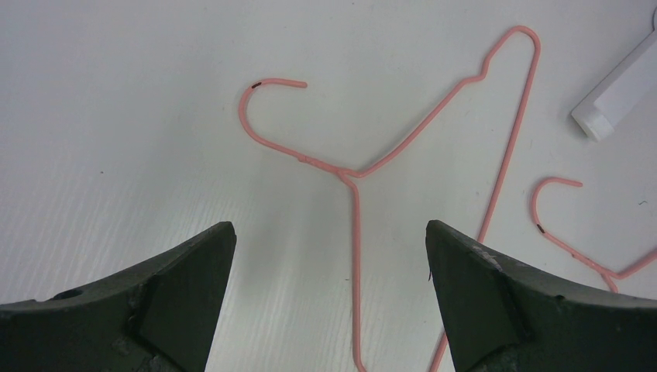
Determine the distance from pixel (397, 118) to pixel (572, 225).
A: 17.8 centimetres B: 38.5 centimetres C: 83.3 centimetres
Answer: A
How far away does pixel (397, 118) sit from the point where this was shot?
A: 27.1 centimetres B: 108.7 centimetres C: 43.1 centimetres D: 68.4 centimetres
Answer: A
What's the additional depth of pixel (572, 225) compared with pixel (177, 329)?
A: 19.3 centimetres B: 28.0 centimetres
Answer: A
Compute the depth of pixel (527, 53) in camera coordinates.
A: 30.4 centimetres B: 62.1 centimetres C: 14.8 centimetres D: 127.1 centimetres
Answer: A
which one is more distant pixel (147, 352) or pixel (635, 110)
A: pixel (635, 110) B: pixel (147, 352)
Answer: A
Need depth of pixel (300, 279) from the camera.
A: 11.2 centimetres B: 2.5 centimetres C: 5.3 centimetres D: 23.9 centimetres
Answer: D
